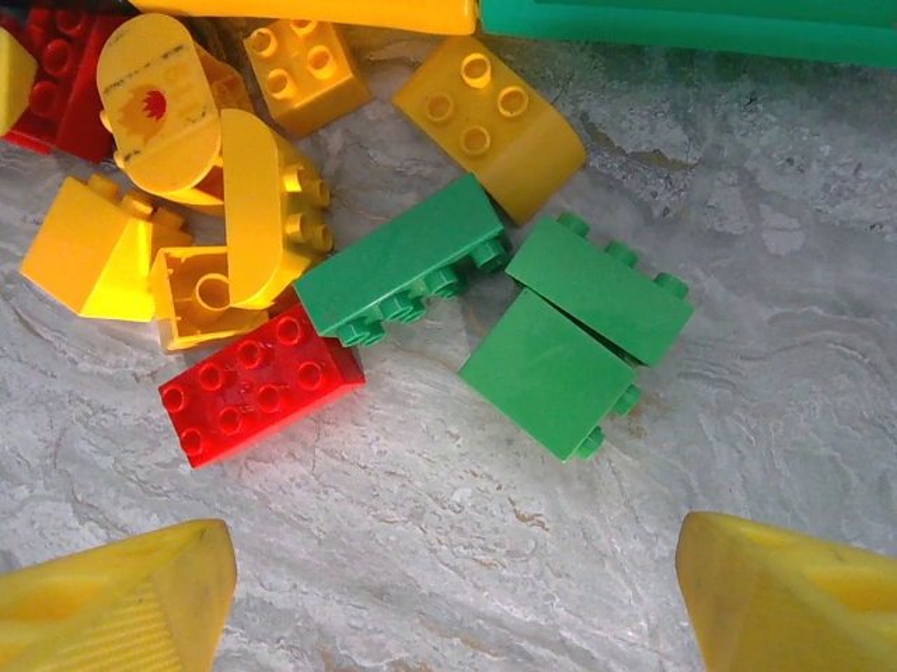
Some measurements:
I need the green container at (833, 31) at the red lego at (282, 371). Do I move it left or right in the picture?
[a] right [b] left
b

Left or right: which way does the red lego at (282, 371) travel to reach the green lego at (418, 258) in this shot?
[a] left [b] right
b

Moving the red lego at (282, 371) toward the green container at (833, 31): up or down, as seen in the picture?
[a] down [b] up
b

